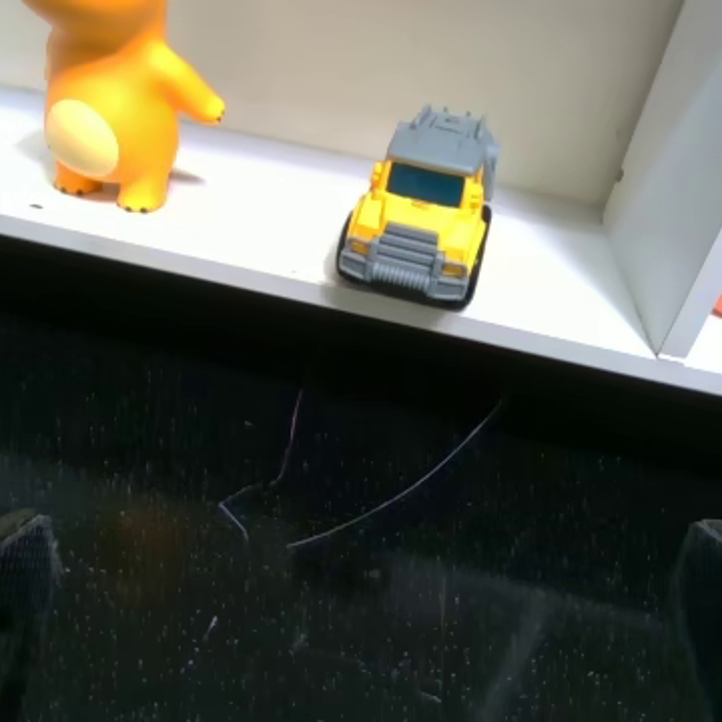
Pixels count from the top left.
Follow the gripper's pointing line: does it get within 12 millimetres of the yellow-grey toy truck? no
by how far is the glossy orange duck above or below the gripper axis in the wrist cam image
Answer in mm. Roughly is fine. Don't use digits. forty-nine millimetres up
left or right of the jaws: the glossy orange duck left
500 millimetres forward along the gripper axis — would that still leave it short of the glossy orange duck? no
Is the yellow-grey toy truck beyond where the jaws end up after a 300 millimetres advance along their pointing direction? no
